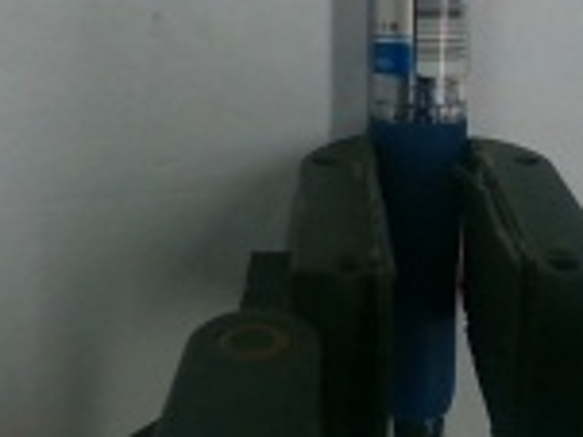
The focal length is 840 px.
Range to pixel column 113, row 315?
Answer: 10.2 cm
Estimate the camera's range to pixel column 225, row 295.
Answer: 10.6 cm
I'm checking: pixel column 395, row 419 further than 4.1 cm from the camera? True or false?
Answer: True
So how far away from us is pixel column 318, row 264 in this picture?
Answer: 7.1 cm
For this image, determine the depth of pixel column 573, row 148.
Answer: 12.0 cm
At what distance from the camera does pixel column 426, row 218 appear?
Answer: 8.9 cm
